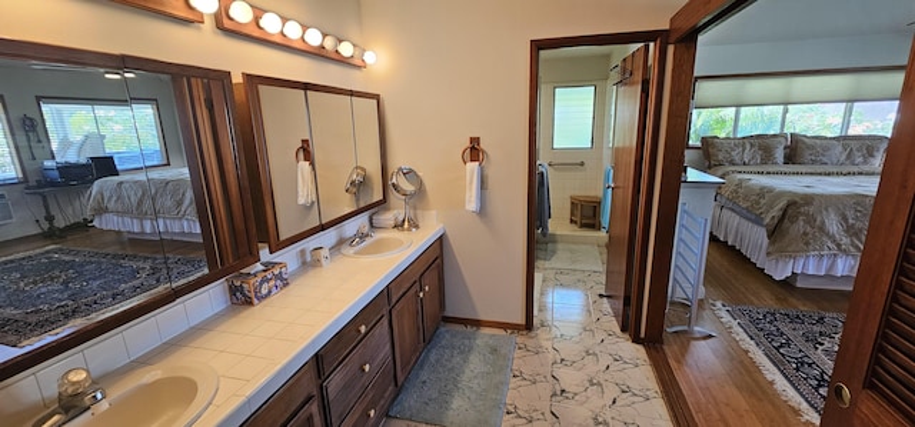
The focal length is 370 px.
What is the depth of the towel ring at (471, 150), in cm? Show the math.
Edges: (473, 136), (473, 162)
Physical span ≈ 17.0 cm
Span in the image = 162 - 136 = 26 px
Distance = focal length * physical span / span in the image = 370 * 17.0 / 26 = 241.9 cm
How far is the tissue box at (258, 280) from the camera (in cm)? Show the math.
Edges: (229, 296), (287, 268)
Physical span ≈ 25.7 cm
Span in the image = sqrt((287 - 229)^2 + (296 - 268)^2) = 64 px
Distance = focal length * physical span / span in the image = 370 * 25.7 / 64 = 148.6 cm
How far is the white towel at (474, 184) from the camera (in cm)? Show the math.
Edges: (473, 161), (473, 212)
Physical span ≈ 33.5 cm
Span in the image = 212 - 161 = 51 px
Distance = focal length * physical span / span in the image = 370 * 33.5 / 51 = 243.0 cm
